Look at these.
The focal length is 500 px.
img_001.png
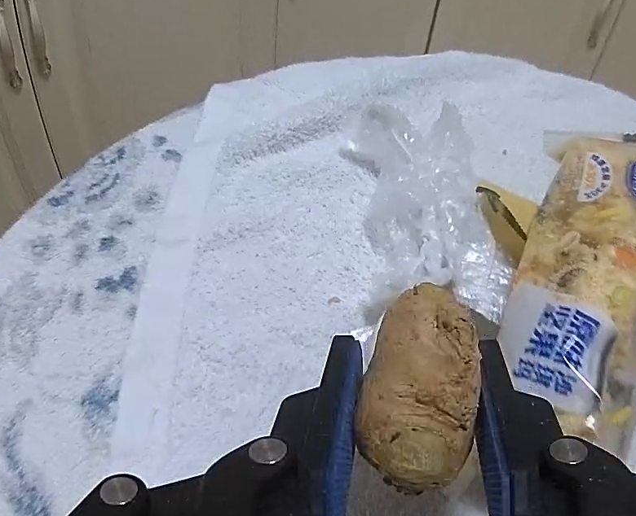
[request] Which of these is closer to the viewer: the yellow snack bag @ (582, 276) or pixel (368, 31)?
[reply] Of the yellow snack bag @ (582, 276) and pixel (368, 31), the one in front from the camera's view is the yellow snack bag @ (582, 276).
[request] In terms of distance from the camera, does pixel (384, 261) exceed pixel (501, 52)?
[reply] No.
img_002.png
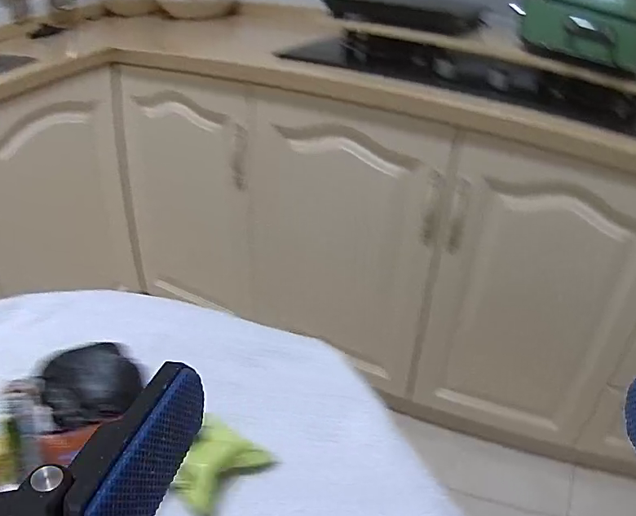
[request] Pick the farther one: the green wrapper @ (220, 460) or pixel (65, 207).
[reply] Of the pair the green wrapper @ (220, 460) and pixel (65, 207), the one farther out is pixel (65, 207).
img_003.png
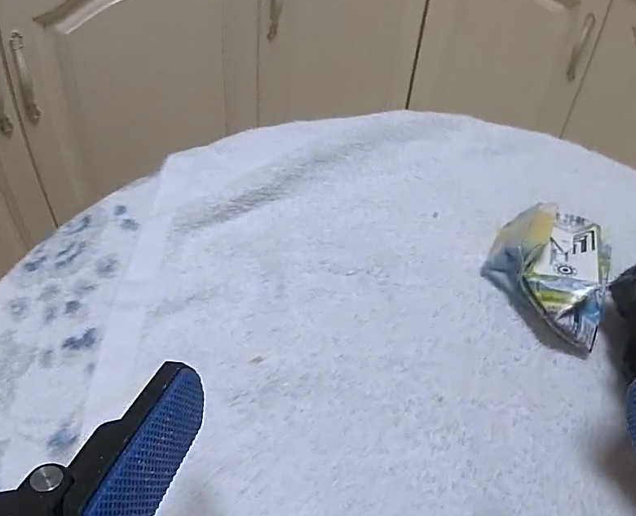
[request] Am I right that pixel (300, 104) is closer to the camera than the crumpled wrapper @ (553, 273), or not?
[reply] No.
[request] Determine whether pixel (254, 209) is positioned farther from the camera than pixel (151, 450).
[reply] Yes.
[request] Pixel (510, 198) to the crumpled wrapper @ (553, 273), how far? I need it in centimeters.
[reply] The real-world distance between pixel (510, 198) and the crumpled wrapper @ (553, 273) is approximately 10.0 centimetres.
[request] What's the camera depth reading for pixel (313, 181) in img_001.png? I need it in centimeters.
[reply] The camera's distance to pixel (313, 181) in img_001.png comes out to 24.2 centimetres.
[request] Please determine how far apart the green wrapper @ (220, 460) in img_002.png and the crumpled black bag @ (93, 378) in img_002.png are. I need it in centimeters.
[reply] The distance from the green wrapper @ (220, 460) in img_002.png to the crumpled black bag @ (93, 378) in img_002.png is 9.7 centimetres.
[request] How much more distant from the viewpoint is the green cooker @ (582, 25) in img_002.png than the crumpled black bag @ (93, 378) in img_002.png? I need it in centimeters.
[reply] The depth gap between the crumpled black bag @ (93, 378) in img_002.png and the farther green cooker @ (582, 25) in img_002.png is 41.2 centimetres.
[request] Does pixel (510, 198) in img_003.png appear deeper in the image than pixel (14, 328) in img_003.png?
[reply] Yes.
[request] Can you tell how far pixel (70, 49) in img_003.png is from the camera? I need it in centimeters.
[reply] Seen from the camera, pixel (70, 49) in img_003.png lies at a depth of 66.7 centimetres.
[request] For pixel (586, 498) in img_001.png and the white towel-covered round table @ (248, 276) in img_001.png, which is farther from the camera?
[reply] Of the pair pixel (586, 498) in img_001.png and the white towel-covered round table @ (248, 276) in img_001.png, the one farther out is the white towel-covered round table @ (248, 276) in img_001.png.
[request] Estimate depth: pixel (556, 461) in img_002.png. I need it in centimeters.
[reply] The camera sees pixel (556, 461) in img_002.png at a depth of 107.4 centimetres.
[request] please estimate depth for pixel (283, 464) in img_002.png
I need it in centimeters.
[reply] In camera coordinates, pixel (283, 464) in img_002.png has a depth of 31.4 centimetres.
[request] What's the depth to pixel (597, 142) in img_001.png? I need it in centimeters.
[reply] From the lens, pixel (597, 142) in img_001.png is about 17.7 centimetres away.
